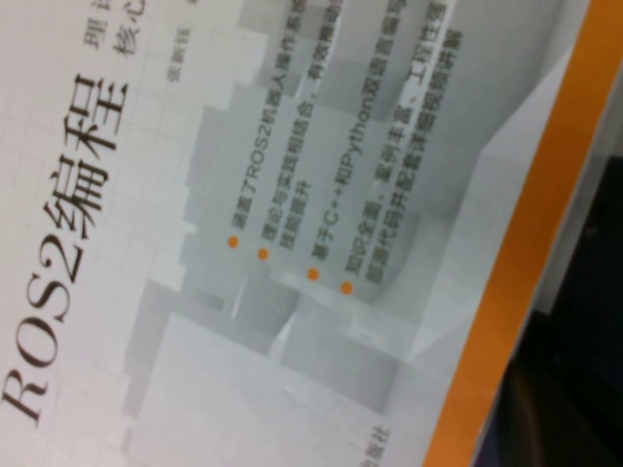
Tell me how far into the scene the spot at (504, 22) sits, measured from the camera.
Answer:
Around 12.0 cm.
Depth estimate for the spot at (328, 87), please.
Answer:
Around 13.5 cm.
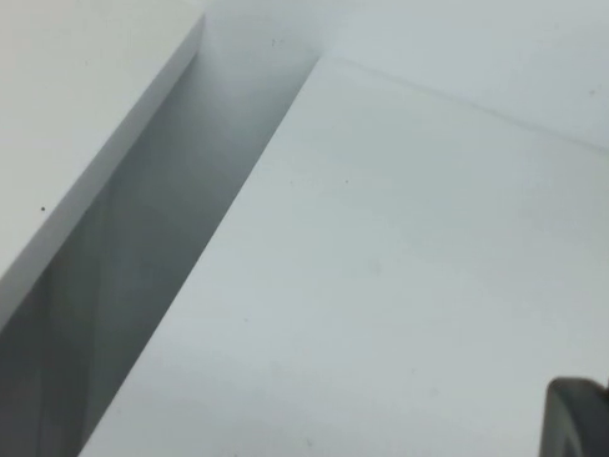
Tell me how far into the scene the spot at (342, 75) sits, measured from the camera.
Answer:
Around 55.0 cm.
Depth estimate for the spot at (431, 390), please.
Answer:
Around 33.0 cm.
